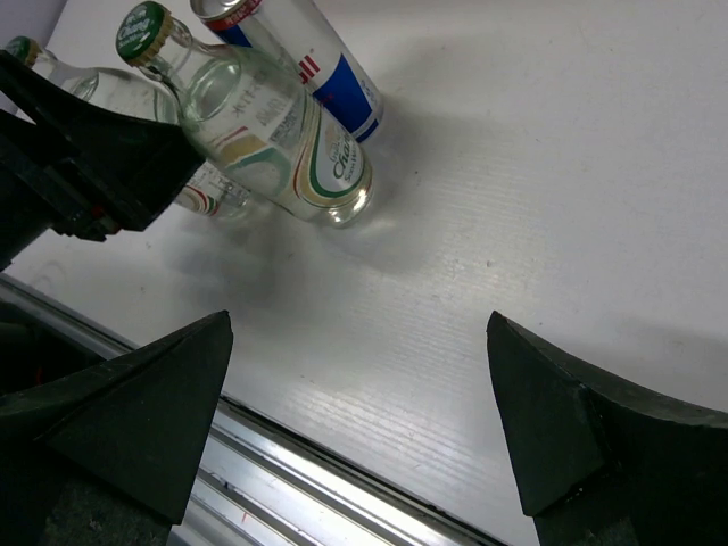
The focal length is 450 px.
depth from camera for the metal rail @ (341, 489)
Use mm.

265 mm

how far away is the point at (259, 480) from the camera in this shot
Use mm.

292 mm

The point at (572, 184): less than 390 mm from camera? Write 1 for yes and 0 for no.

1

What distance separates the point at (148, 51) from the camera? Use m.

0.177 m

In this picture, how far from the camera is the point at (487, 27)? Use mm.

304 mm

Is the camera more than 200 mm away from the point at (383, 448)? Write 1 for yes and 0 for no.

1

